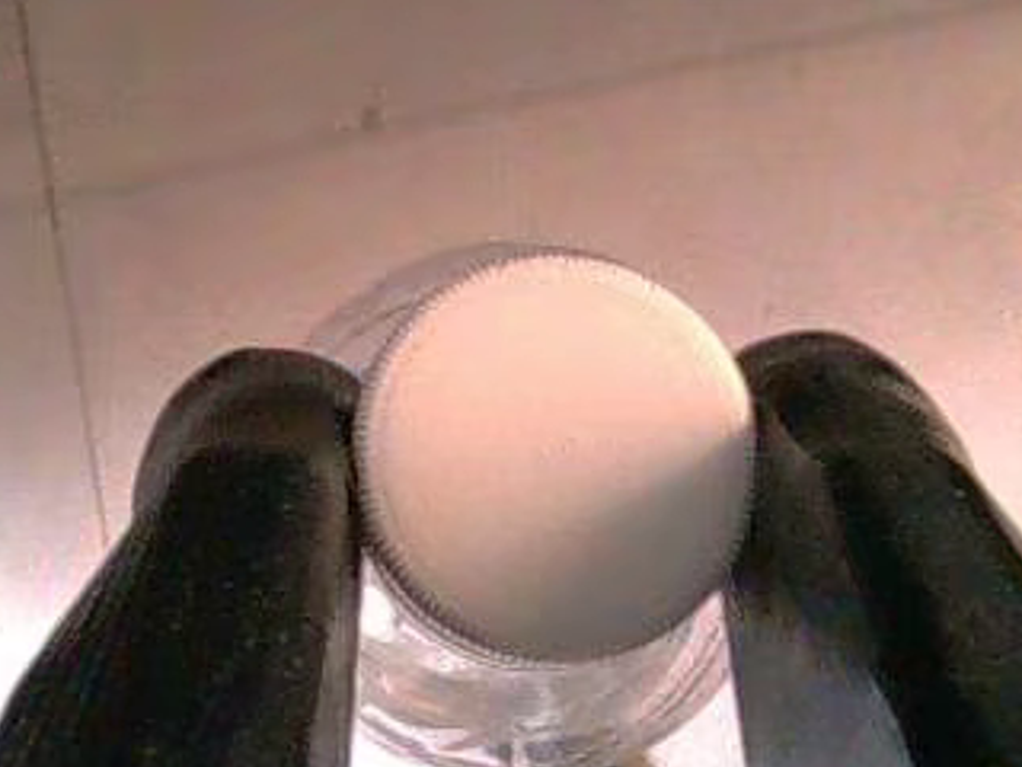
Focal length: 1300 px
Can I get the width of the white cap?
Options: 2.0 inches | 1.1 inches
1.1 inches
